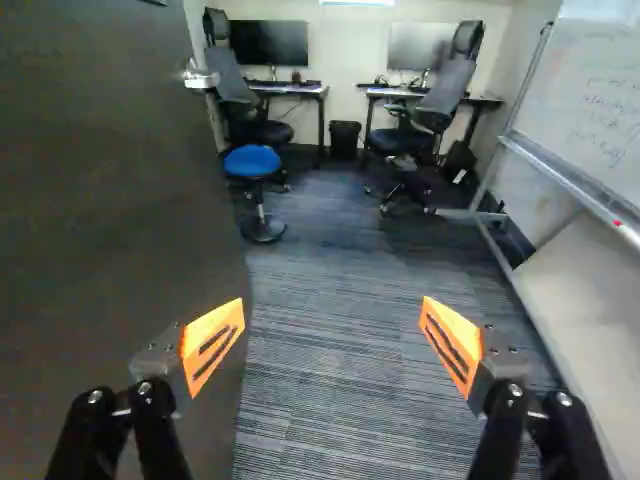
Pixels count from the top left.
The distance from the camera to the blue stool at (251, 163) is 1326 millimetres.
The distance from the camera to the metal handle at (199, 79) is 591 millimetres.
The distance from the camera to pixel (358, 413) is 898 millimetres.
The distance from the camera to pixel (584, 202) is 856 millimetres.
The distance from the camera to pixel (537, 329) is 1119 millimetres.
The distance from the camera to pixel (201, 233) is 667 millimetres.
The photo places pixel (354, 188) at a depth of 2355 millimetres.
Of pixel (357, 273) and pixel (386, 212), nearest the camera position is pixel (357, 273).
